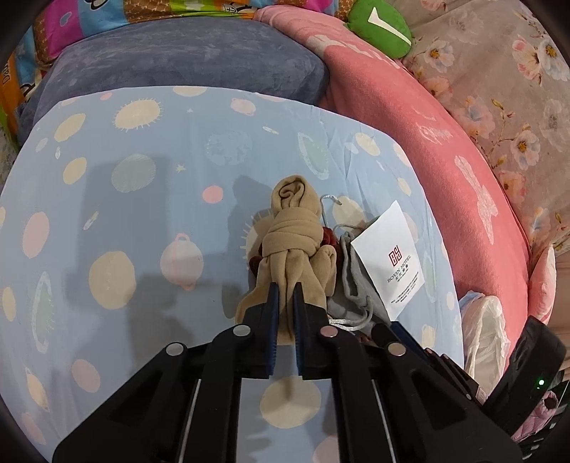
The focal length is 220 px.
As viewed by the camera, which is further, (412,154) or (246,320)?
(412,154)

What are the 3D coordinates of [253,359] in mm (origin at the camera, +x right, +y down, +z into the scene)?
(-12, 46, 69)

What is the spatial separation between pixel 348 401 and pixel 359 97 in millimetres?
566

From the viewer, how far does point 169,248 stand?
0.510 ft

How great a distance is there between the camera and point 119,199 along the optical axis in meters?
0.153

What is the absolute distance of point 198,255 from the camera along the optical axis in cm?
16.2

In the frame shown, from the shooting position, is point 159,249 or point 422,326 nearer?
point 159,249

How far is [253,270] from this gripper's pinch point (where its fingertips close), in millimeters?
48

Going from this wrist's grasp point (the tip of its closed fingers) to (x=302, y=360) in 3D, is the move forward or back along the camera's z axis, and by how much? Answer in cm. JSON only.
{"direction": "back", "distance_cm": 6.1}

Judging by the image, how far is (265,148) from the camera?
0.230 metres

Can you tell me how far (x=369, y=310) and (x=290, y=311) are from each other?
0.084m

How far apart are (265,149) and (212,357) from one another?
8.39 inches

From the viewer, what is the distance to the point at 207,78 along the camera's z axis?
32.8 cm

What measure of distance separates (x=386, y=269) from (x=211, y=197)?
0.172m

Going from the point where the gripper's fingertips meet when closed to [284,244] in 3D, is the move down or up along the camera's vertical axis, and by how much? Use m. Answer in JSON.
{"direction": "up", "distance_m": 0.027}

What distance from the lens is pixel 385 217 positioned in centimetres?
18.3

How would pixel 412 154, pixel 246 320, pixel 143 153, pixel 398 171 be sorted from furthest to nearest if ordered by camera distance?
pixel 412 154 > pixel 398 171 > pixel 143 153 > pixel 246 320

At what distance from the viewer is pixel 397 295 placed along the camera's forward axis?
195mm

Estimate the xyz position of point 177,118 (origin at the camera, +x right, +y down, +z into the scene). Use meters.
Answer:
(-0.125, -0.132, 0.208)

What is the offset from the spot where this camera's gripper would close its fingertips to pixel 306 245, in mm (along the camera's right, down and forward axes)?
(13, -26, 4)

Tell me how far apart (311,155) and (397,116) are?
0.988 feet

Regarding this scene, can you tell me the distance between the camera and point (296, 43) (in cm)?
47.0

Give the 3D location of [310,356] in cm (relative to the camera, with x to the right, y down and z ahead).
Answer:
(0.9, 4.6, 7.0)

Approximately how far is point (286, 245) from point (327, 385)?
134 mm

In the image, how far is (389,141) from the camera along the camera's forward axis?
36.6 centimetres

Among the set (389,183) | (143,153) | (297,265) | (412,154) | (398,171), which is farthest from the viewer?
(412,154)

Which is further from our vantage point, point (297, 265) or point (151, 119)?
point (151, 119)
